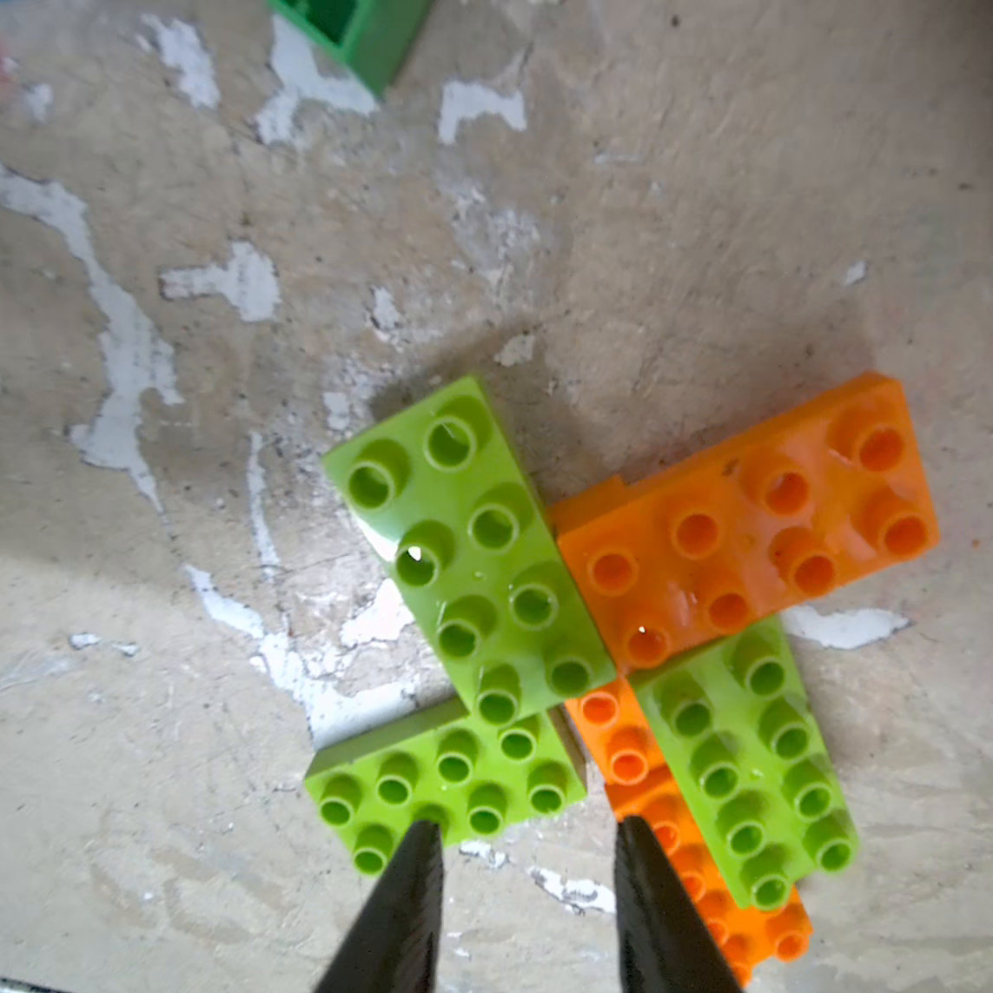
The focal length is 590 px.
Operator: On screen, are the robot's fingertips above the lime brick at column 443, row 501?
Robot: no
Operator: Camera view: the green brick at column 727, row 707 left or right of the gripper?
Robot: right
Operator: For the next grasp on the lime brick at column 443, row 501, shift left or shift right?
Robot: left
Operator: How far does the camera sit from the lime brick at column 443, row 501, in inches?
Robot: 4.2
